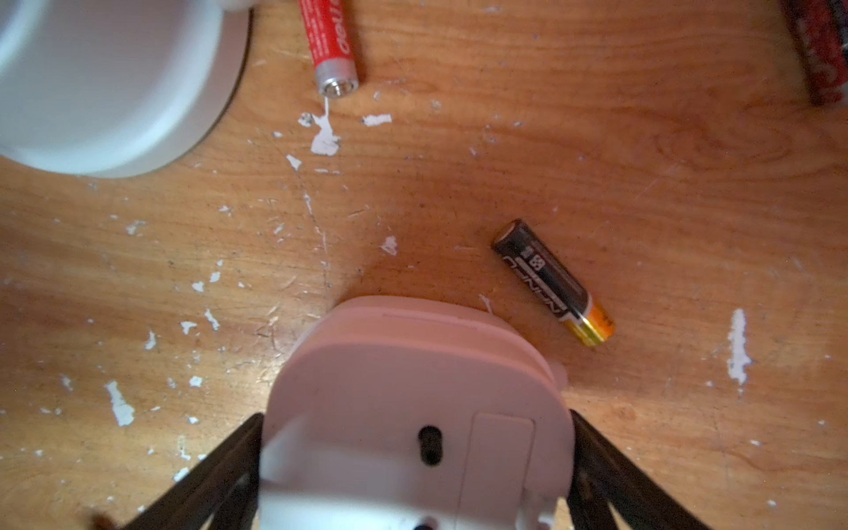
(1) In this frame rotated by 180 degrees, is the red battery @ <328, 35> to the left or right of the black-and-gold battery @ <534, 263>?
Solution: right
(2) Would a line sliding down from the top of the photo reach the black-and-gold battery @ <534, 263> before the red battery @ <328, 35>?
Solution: no
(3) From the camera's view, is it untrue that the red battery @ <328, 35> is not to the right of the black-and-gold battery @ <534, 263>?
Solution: no
